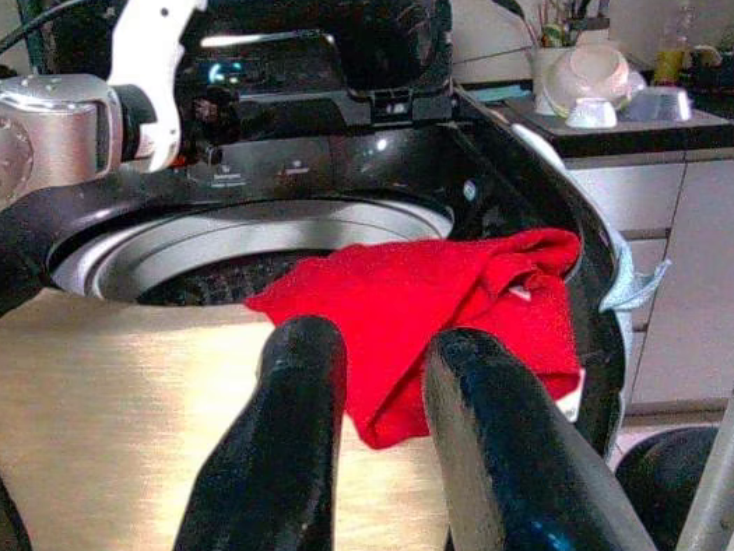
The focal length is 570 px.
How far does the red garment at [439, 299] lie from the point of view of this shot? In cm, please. 33.6 centimetres
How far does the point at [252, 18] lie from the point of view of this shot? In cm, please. 62.3 centimetres
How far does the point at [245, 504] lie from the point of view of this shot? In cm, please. 5.9 centimetres
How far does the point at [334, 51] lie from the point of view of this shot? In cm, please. 63.5 centimetres
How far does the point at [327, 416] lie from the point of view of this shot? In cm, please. 7.2 centimetres
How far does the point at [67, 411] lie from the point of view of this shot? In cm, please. 35.9 centimetres
